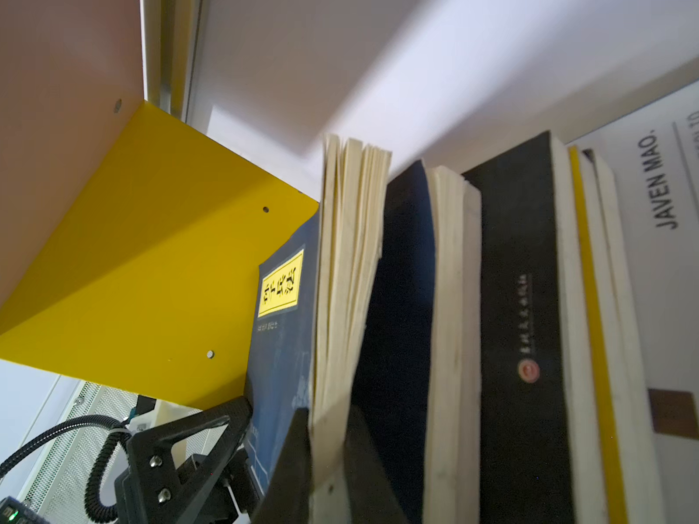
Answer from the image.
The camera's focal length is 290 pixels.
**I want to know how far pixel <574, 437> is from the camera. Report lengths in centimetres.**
8 cm.

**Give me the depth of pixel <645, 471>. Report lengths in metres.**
0.09 m.

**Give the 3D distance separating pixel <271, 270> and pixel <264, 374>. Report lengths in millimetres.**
70 mm.

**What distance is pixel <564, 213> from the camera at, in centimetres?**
10 cm.

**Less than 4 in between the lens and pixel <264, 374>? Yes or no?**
No.

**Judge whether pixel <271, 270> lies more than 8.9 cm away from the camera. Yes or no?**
Yes.

